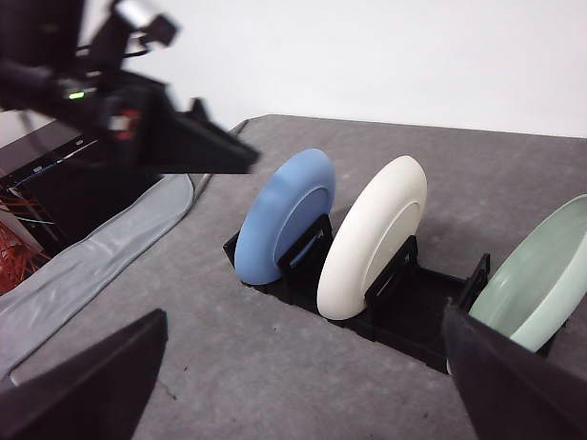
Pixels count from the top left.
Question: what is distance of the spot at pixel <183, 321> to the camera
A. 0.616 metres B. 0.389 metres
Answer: A. 0.616 metres

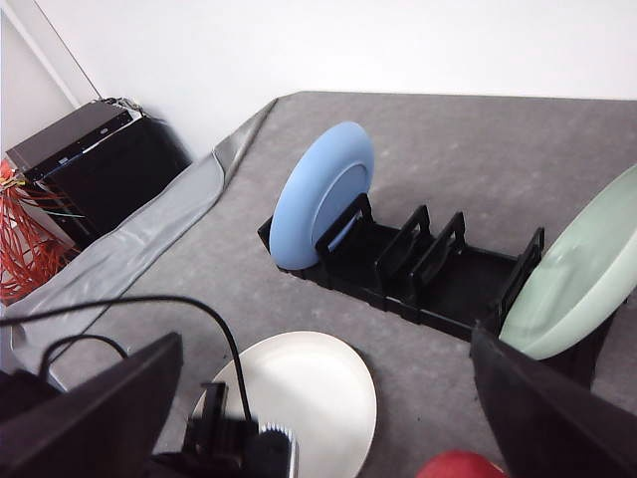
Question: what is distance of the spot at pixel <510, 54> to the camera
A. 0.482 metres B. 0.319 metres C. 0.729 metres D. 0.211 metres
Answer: C. 0.729 metres

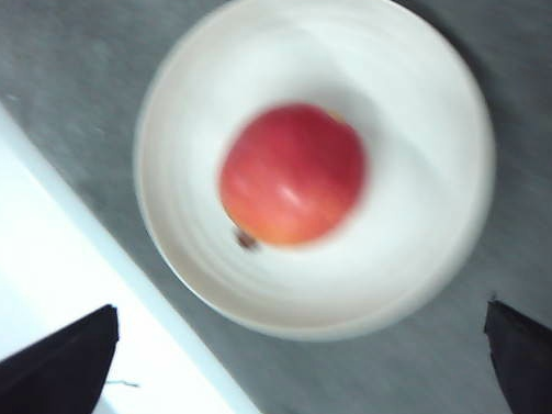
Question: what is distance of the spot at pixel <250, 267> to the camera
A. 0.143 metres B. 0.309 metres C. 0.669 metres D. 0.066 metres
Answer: B. 0.309 metres

